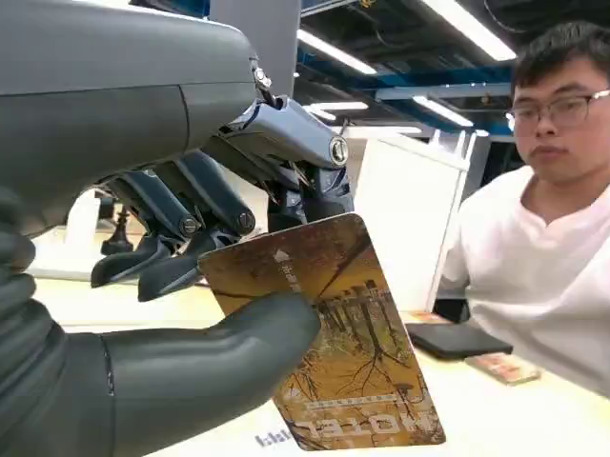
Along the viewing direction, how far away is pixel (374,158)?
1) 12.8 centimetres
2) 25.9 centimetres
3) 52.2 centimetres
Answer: 3
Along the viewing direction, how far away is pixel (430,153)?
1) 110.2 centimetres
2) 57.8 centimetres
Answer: 2
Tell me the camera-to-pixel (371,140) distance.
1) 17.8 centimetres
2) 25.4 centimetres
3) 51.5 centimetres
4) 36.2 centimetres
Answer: 3
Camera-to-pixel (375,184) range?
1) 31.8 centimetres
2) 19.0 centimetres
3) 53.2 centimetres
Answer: 3
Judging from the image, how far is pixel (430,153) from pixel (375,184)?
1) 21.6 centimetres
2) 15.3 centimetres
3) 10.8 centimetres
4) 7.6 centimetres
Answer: 3
